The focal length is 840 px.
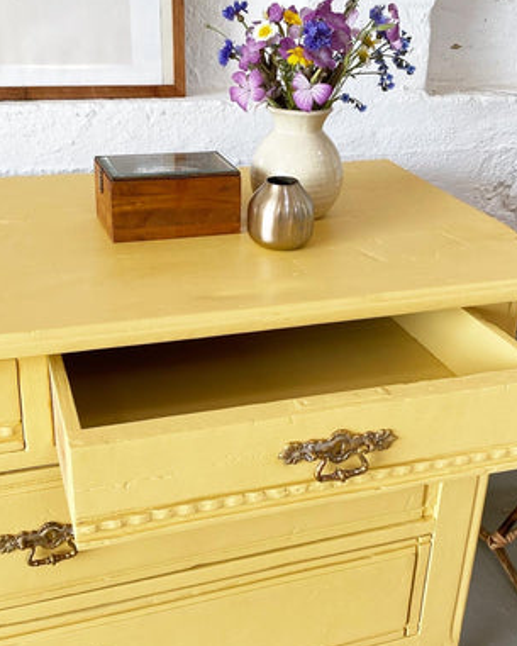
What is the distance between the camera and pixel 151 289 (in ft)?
3.54

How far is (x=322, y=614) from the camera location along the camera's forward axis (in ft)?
4.33

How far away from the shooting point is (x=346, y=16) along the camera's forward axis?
125 cm

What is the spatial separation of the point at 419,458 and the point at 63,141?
935mm

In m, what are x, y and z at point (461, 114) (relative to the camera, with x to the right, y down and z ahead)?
(0.44, -0.45, 1.82)

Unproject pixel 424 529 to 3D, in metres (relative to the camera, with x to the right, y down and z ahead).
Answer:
(0.26, 0.33, 1.31)

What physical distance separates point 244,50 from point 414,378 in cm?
55

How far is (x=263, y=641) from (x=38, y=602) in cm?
36

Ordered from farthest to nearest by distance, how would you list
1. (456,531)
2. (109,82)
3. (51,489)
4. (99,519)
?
(109,82)
(456,531)
(51,489)
(99,519)

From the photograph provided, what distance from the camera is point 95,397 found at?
116cm

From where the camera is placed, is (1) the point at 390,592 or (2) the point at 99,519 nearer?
(2) the point at 99,519

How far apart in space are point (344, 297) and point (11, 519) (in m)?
0.52

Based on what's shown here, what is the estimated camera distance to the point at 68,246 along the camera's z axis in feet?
3.97

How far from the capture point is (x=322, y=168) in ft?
4.25

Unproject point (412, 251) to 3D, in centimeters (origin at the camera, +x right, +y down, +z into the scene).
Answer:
(23, -10, 124)

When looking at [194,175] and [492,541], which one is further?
[492,541]

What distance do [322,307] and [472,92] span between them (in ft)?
3.33

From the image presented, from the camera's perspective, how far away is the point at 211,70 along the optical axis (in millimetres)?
1683

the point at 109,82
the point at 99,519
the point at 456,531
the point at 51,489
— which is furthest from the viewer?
the point at 109,82

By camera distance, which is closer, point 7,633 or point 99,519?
point 99,519

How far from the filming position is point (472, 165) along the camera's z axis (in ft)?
6.19

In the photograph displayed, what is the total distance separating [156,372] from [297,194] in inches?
12.9

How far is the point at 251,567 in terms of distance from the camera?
123 centimetres
